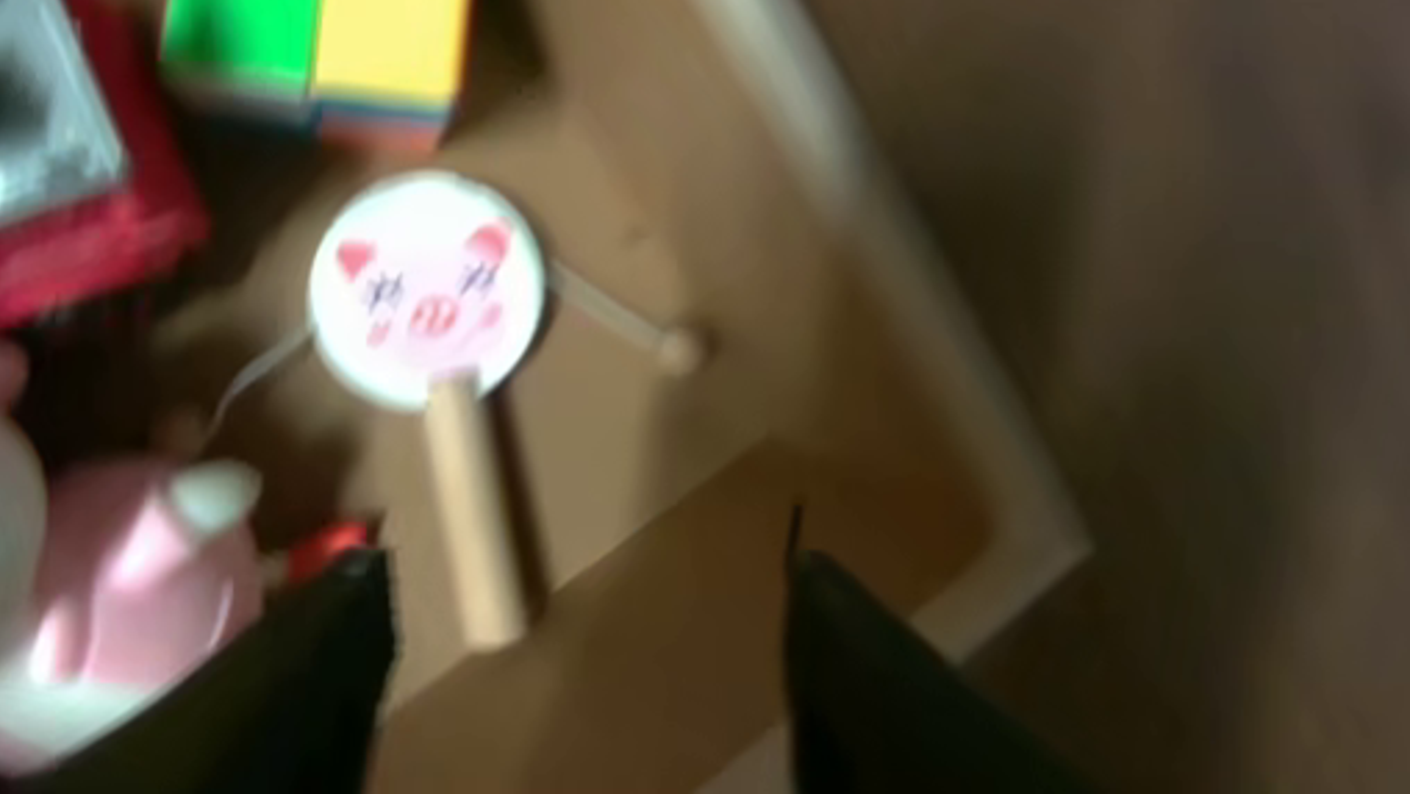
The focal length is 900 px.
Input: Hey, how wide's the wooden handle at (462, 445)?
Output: 1.6 cm
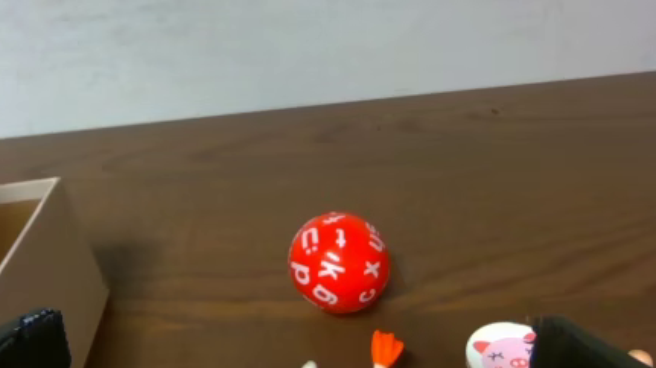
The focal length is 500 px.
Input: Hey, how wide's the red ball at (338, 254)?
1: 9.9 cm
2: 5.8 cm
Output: 2
